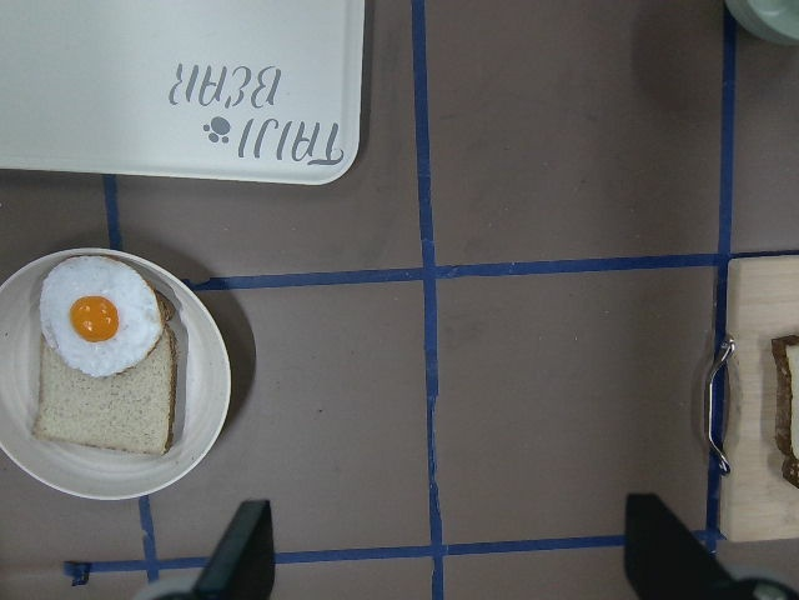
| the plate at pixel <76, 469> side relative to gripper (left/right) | Left |
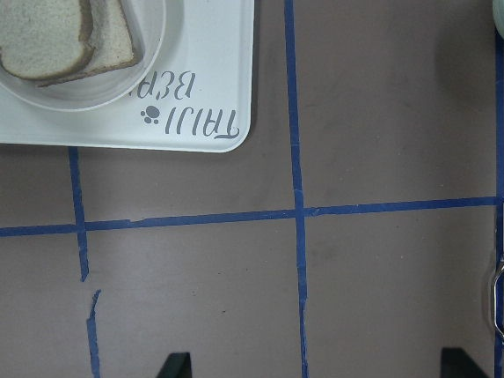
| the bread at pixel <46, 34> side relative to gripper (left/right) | Left |
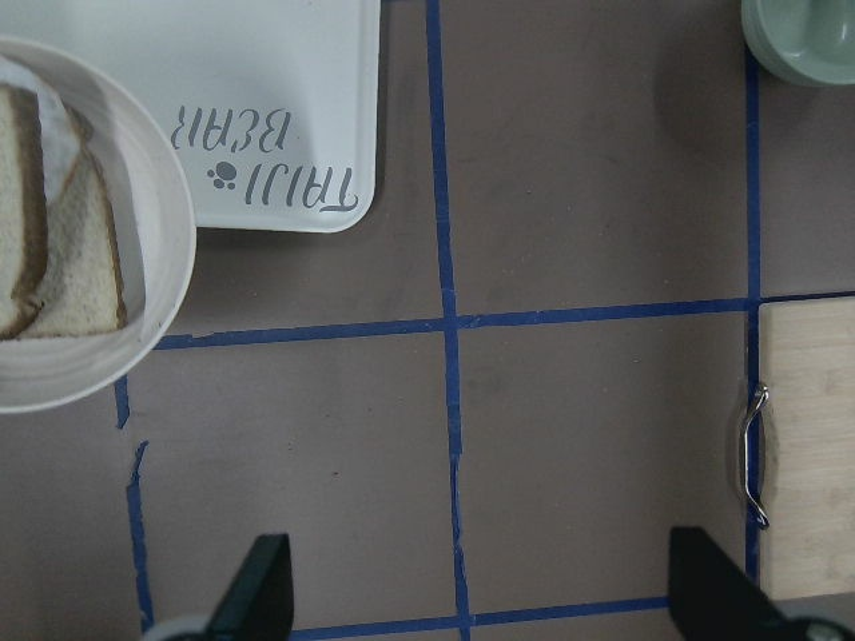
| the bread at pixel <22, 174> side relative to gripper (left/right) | Left |
